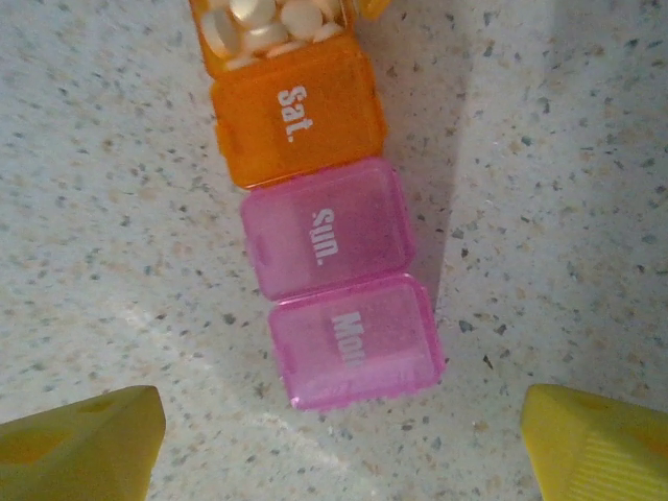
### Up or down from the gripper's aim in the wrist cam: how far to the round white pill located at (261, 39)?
up by 0.076 metres

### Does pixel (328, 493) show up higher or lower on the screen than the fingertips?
lower

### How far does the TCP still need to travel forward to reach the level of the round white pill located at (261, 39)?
0.047 metres

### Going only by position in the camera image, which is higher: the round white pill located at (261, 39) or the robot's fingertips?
the round white pill located at (261, 39)

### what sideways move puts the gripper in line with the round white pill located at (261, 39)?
left by 0.020 metres

